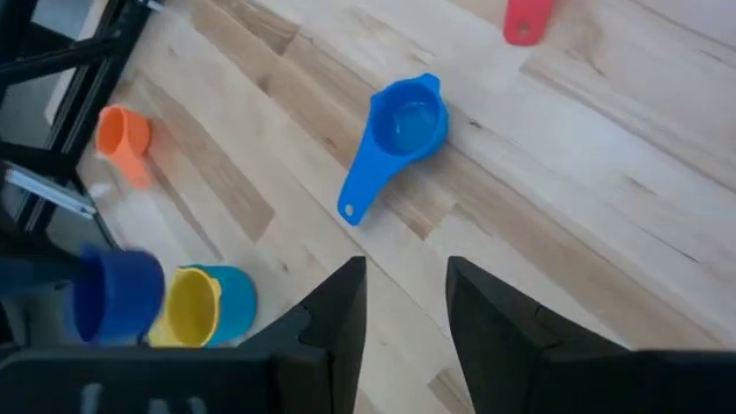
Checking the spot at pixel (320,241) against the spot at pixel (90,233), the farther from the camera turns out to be the spot at pixel (90,233).
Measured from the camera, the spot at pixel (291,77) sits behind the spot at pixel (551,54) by 13 cm.
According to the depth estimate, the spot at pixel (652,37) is 25 cm from the camera.
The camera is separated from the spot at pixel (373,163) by 32 cm.
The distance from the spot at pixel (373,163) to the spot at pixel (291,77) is 17 cm.
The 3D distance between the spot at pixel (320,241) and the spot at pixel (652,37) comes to 31 cm.
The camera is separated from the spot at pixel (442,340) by 31 cm.
